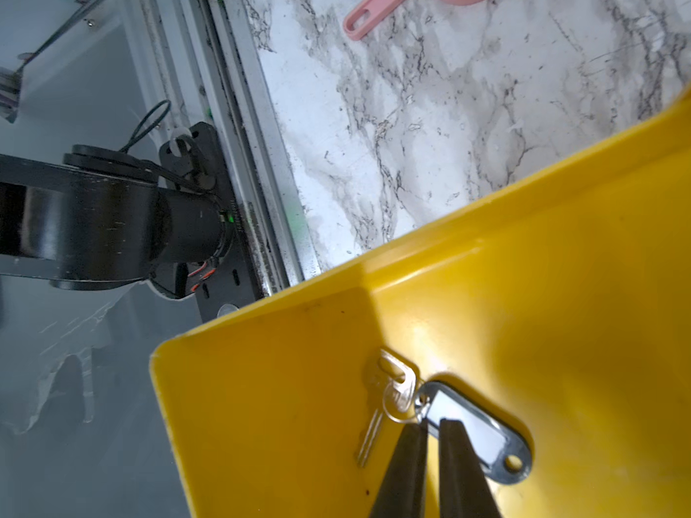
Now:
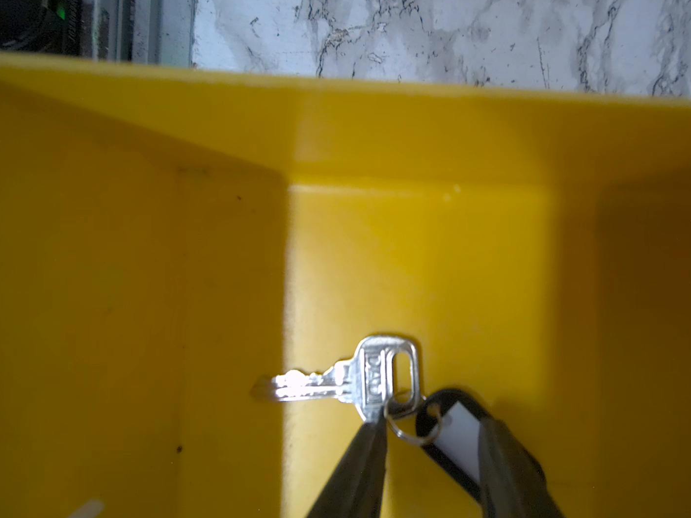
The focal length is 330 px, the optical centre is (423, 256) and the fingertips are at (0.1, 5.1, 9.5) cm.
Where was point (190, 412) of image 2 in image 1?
[363, 467]
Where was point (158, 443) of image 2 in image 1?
[350, 492]
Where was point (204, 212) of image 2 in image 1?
[326, 331]
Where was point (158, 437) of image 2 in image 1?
[349, 488]
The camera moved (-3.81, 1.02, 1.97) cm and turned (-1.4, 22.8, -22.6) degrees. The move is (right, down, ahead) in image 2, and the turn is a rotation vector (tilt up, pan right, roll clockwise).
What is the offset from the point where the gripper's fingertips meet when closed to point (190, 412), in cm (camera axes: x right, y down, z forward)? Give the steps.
Same point in image 1: (363, 467)
Lens distortion: small, but non-square pixels can throw off triangulation
Depth ≈ 10.2 cm
Right of the camera ≈ -7.2 cm
Down from the camera ≈ 4.5 cm
Offset = (right, down, depth) − fingertips = (-7.2, 4.5, 10.2) − (0.1, 5.1, 9.5) = (-7.3, -0.6, 0.7) cm
Is that point where the fingertips would close? no
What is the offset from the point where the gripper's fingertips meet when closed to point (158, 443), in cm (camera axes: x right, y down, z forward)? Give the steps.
Same point in image 1: (350, 492)
Lens distortion: small, but non-square pixels can throw off triangulation
Depth ≈ 9.3 cm
Right of the camera ≈ -7.5 cm
Down from the camera ≈ 5.0 cm
Offset = (right, down, depth) − fingertips = (-7.5, 5.0, 9.3) − (0.1, 5.1, 9.5) = (-7.6, -0.1, -0.2) cm
Is that point where the fingertips would close? no
